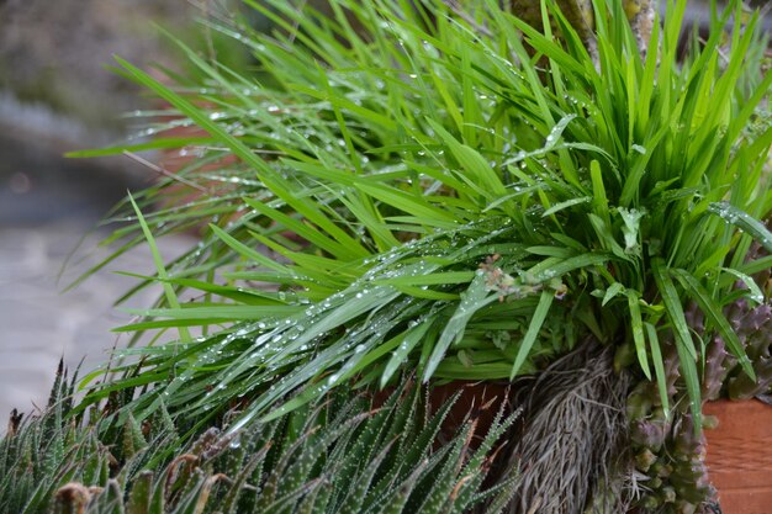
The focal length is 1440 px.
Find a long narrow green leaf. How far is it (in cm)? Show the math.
Position in the image: (715, 318)
Endpoints: (681, 270), (755, 379)
Size in the image = sqrt((755 - 681)^2 + (379 - 270)^2) = 132 px
Real size ≈ 10.0 cm
Depth = focal length * real size / size in the image = 1440 * 10.0 / 132 = 109.1 cm
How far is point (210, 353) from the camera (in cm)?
115.2
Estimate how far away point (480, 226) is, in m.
1.165
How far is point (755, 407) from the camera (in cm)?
117.1
